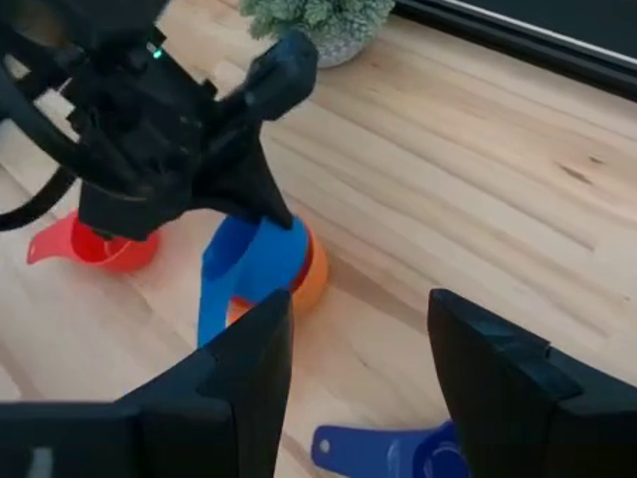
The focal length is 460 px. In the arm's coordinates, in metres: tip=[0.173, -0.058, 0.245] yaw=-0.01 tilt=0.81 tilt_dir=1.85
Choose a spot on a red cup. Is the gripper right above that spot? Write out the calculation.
Red cup: at (68, 240)
Where the gripper would land: (441, 386)
Error right in the picture ~ -0.322 m
Error up in the picture ~ 0.133 m
Picture right, in the arm's axes = (cos(yaw), sin(yaw)) = (cos(-0.01), sin(-0.01)) = (1.000, -0.010)
Picture up, in the arm's axes = (-sin(yaw), cos(yaw)) = (0.010, 1.000)
Move = error right * picture right + error up * picture up = -0.322 * (1.000, -0.010) + 0.133 * (0.010, 1.000) = (-0.321, 0.136) m
New position = tip + move = (0.173, -0.058) + (-0.321, 0.136) = (-0.148, 0.078) m
Distance to move = sqrt((-0.321)**2 + 0.136**2) = 0.349 m
Lined up (within 0.02 m)? 0.349 >= 0.02, so no
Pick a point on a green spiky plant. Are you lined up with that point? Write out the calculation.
Green spiky plant: at (331, 3)
Where the gripper would land: (441, 386)
Error right in the picture ~ -0.052 m
Error up in the picture ~ 0.301 m
Picture right, in the arm's axes = (cos(yaw), sin(yaw)) = (cos(-0.01), sin(-0.01)) = (1.000, -0.010)
Picture up, in the arm's axes = (-sin(yaw), cos(yaw)) = (0.010, 1.000)
Move = error right * picture right + error up * picture up = -0.052 * (1.000, -0.010) + 0.301 * (0.010, 1.000) = (-0.049, 0.302) m
New position = tip + move = (0.173, -0.058) + (-0.049, 0.302) = (0.124, 0.244) m
Distance to move = sqrt((-0.049)**2 + 0.302**2) = 0.306 m
Lined up (within 0.02 m)? 0.306 >= 0.02, so no
